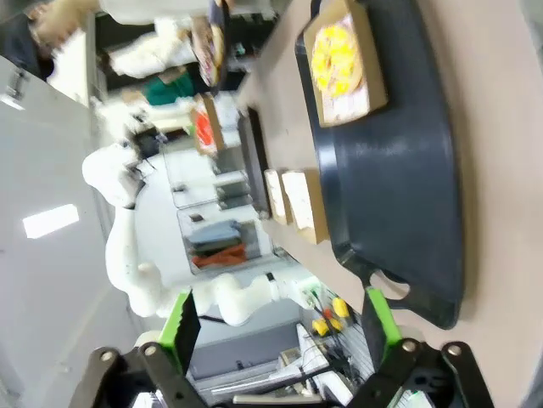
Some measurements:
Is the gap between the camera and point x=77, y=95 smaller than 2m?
No.

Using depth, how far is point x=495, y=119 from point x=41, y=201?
2.98m.

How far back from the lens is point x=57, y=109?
2.56m.

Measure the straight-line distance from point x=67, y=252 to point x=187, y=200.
2.01m.

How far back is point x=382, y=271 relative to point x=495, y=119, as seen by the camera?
0.22m.

